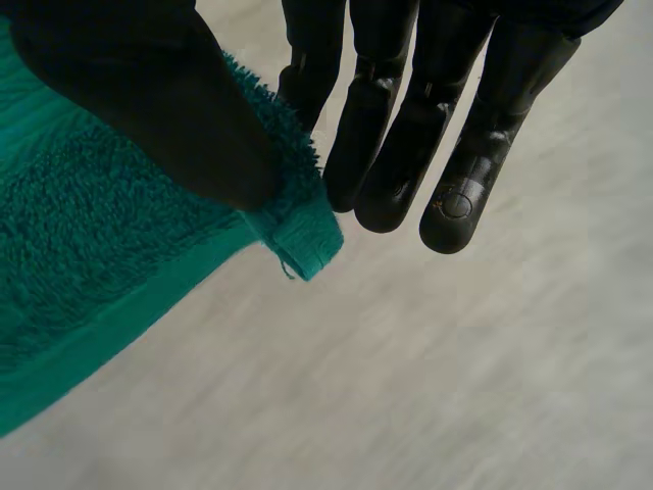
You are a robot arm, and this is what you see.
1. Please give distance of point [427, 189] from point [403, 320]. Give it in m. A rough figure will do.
around 0.20 m
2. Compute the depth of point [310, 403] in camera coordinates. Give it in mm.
around 551 mm
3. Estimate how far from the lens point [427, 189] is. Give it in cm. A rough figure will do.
around 61 cm
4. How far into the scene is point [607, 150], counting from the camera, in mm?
around 690 mm
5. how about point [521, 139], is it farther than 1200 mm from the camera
no
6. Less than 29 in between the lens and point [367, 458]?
yes
